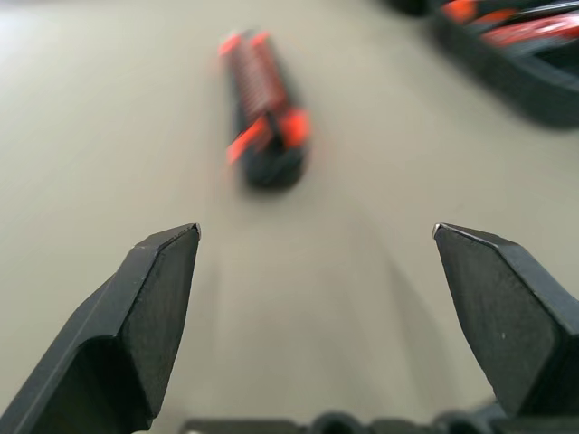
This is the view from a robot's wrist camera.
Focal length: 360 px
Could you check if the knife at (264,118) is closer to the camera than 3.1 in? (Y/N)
N

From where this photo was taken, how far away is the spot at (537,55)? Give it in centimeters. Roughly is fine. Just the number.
19

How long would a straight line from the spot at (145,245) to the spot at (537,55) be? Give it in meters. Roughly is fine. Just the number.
0.22

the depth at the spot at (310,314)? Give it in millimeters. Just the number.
117

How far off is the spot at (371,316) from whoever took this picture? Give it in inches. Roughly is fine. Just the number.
5

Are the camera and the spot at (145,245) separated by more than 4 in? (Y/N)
N

